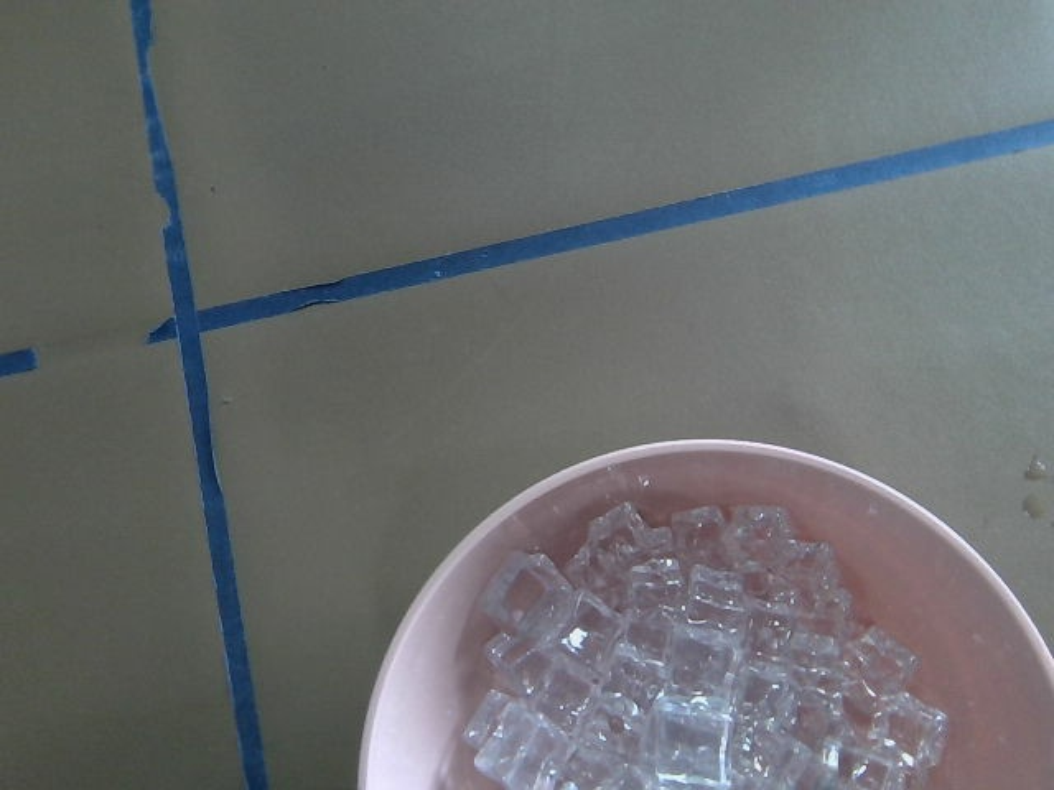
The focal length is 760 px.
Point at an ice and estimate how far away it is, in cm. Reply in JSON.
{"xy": [685, 736], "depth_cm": 26.4}
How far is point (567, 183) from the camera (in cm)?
33.3
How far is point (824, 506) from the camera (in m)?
0.248
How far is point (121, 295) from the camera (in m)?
0.344
